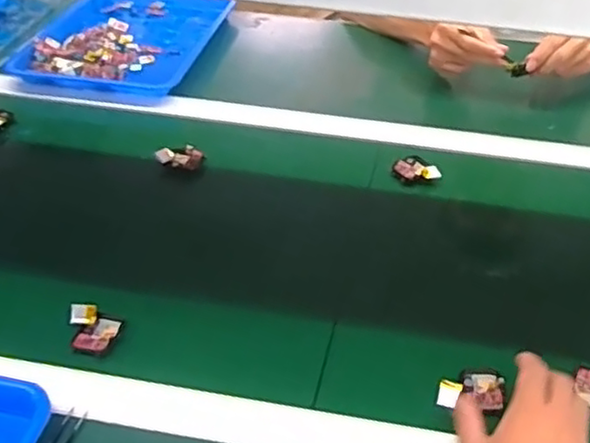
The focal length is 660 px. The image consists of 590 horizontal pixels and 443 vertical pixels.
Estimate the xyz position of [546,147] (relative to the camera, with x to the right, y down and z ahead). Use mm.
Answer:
(322, -94, 811)

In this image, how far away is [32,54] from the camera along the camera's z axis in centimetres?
95.4

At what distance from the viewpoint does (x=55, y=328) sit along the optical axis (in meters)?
0.63

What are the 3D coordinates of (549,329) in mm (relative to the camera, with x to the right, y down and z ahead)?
(472, 200, 1190)

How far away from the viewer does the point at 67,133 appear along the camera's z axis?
89.3cm

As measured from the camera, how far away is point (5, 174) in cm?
86.6

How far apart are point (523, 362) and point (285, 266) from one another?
0.41 m

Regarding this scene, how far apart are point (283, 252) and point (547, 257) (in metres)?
0.58

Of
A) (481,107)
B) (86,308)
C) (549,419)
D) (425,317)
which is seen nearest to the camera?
(549,419)

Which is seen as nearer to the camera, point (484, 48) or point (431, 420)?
point (431, 420)

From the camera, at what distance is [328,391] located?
0.58 m

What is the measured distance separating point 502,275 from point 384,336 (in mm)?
698

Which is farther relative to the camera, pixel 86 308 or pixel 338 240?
pixel 338 240

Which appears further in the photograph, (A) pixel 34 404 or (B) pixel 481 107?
(B) pixel 481 107

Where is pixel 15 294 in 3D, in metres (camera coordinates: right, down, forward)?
(-0.260, 0.067, 0.659)

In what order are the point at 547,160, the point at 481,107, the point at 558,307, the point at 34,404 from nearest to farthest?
the point at 34,404 → the point at 547,160 → the point at 481,107 → the point at 558,307

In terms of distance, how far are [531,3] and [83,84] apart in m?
0.73

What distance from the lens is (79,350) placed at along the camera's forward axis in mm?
617

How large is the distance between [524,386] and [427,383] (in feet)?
0.40

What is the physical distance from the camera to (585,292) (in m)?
1.13

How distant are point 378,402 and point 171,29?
0.71 meters

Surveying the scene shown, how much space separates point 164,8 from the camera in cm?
110.6

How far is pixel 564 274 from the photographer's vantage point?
3.818 feet
